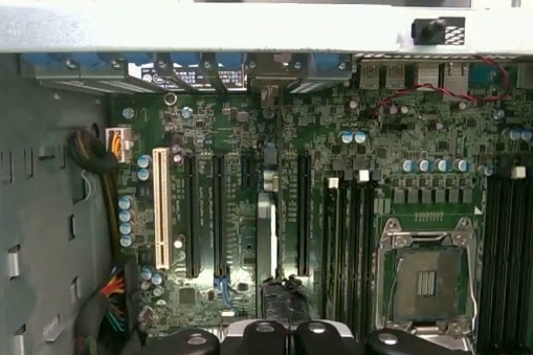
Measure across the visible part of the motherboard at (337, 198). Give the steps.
True span ~ 27.6 cm
Edge pixels: (118, 196), (488, 200)
Span in the image = sqrt((488 - 118)**2 + (200 - 196)**2) = 370 px
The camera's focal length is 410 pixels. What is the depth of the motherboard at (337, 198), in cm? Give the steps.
Distance = focal length * true span / span in the image = 410 * 27.6 / 370 = 30.6 cm
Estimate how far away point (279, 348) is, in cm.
9.4
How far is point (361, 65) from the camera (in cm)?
27.9
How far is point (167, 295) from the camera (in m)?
0.308
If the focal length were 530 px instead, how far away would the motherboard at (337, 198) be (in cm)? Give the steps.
Distance = focal length * true span / span in the image = 530 * 27.6 / 370 = 39.5 cm
